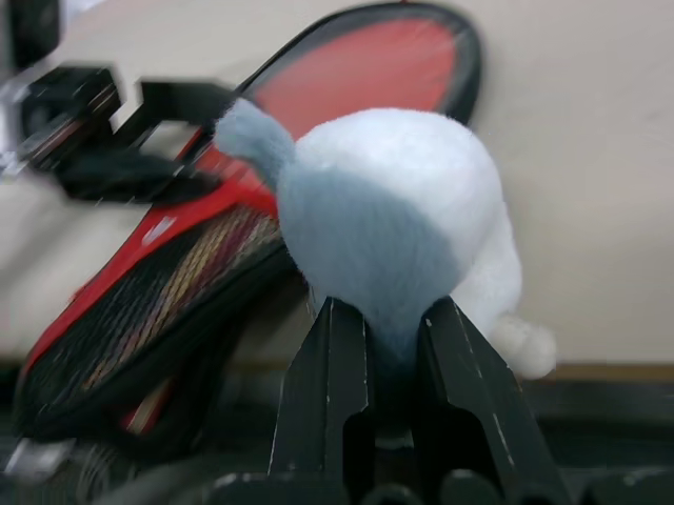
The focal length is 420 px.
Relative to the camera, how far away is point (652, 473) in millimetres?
52

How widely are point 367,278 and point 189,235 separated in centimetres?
14.2

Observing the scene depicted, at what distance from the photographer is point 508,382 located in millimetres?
62

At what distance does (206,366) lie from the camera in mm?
184

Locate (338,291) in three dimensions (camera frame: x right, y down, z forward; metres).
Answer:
(0.001, 0.007, 0.074)

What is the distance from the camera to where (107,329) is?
183 mm

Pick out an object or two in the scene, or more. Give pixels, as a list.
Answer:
- case (190, 274)

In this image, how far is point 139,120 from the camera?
0.255 metres

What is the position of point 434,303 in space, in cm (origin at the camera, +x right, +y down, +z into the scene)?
(1.8, 0.9, 7.3)

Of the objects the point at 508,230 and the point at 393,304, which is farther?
the point at 508,230

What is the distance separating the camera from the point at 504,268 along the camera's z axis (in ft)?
0.308

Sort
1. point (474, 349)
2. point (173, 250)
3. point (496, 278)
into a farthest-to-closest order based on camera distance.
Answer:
point (173, 250), point (496, 278), point (474, 349)

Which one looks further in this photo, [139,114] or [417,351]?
[139,114]

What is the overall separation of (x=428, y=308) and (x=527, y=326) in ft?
0.180

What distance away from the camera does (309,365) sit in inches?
2.54

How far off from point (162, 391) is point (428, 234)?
15.3 centimetres

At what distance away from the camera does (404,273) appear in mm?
71

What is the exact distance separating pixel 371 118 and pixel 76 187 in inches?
7.17
